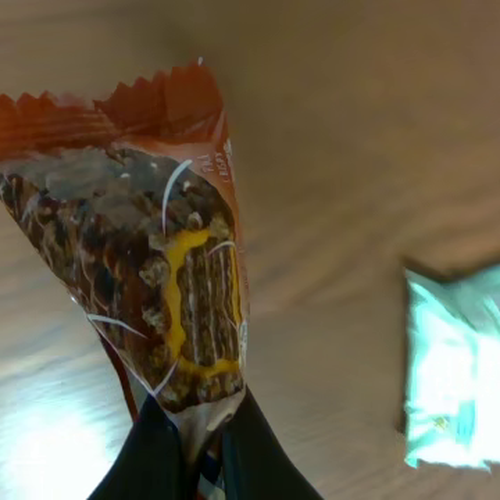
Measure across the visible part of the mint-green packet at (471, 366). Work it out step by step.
True span: about 12.5 cm
Edges: (470, 467), (472, 277)
Span in the image = sqrt((472 - 470)^2 + (467 - 277)^2) = 190 px
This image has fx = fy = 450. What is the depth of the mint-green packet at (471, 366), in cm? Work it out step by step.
Depth = focal length * true span / span in the image = 450 * 12.5 / 190 = 29.6 cm
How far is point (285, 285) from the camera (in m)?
0.288
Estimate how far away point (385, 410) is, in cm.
30.2
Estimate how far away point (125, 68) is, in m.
0.266
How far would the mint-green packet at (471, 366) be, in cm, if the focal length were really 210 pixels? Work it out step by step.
Depth = focal length * true span / span in the image = 210 * 12.5 / 190 = 13.8 cm
